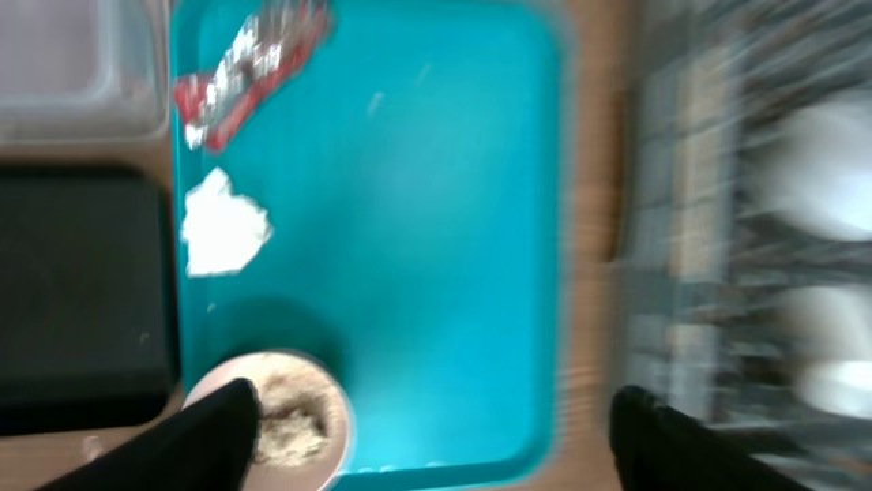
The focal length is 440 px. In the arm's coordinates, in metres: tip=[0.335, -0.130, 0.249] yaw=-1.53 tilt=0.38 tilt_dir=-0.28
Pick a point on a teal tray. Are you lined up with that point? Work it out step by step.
Teal tray: pixel (398, 156)
Going straight down, the gripper lands at: (394, 255)
Offset right in the image ≈ 0.002 m
Offset up in the image ≈ 0.080 m
Image right, in the arm's axes = (cos(yaw), sin(yaw)) = (cos(-1.53), sin(-1.53)) = (0.041, -0.999)
Image up, in the arm's axes = (-sin(yaw), cos(yaw)) = (0.999, 0.041)
Move = offset right * image right + offset up * image up = 0.002 * (0.041, -0.999) + 0.080 * (0.999, 0.041) = (0.080, 0.001) m
New position = tip + move = (0.335, -0.130) + (0.080, 0.001) = (0.415, -0.129) m
Length of the move = sqrt(0.080^2 + 0.001^2) = 0.080 m
Lined up (within 0.02 m)? 0.080 >= 0.02, so no
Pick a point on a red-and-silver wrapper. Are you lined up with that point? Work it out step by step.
Red-and-silver wrapper: pixel (220, 97)
Going straight down, the gripper lands at: (394, 255)
Offset right in the image ≈ -0.119 m
Offset up in the image ≈ 0.112 m
Image right, in the arm's axes = (cos(yaw), sin(yaw)) = (cos(-1.53), sin(-1.53)) = (0.041, -0.999)
Image up, in the arm's axes = (-sin(yaw), cos(yaw)) = (0.999, 0.041)
Move = offset right * image right + offset up * image up = -0.119 * (0.041, -0.999) + 0.112 * (0.999, 0.041) = (0.107, 0.123) m
New position = tip + move = (0.335, -0.130) + (0.107, 0.123) = (0.442, -0.007) m
Length of the move = sqrt(0.107^2 + 0.123^2) = 0.163 m
Lined up (within 0.02 m)? 0.163 >= 0.02, so no
